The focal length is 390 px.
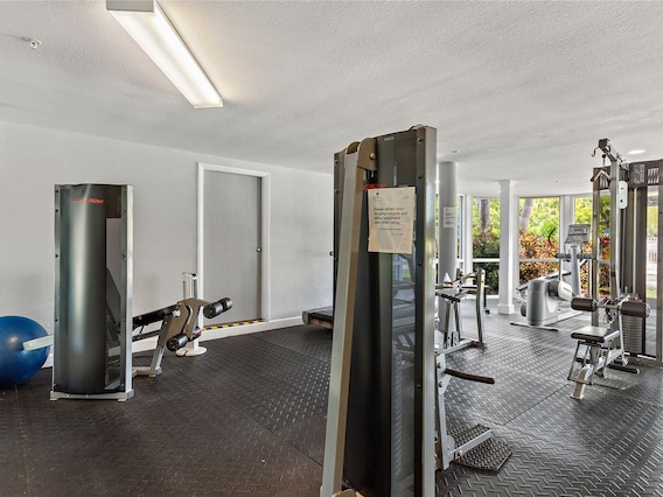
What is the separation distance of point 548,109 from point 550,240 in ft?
21.4

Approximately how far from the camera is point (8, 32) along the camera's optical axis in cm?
203

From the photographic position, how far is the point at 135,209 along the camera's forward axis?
14.7ft

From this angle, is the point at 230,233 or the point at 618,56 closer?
the point at 618,56

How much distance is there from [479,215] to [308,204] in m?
4.92

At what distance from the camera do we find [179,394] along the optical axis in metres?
3.30

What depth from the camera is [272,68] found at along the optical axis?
2.47 metres

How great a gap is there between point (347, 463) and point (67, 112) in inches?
140

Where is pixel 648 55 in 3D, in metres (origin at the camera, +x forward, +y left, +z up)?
(2.27, -1.82, 1.11)

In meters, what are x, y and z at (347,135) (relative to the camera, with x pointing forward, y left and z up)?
(4.11, -0.16, 1.18)

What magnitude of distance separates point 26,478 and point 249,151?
12.1 ft

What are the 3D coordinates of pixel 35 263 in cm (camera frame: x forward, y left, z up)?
(386, 292, -14)

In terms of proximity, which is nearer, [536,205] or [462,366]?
[462,366]

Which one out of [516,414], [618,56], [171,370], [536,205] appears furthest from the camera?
[536,205]

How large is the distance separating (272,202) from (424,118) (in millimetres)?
2881

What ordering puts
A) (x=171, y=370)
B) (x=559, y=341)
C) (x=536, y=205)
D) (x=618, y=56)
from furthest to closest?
(x=536, y=205)
(x=559, y=341)
(x=171, y=370)
(x=618, y=56)

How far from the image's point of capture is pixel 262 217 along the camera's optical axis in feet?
18.8

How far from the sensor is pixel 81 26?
1.97 metres

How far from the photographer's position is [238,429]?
2.70 m

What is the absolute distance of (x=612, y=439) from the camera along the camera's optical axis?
2.58 m

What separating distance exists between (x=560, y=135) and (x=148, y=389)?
15.3ft

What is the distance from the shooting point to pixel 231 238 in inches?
214

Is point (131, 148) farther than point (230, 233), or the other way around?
point (230, 233)
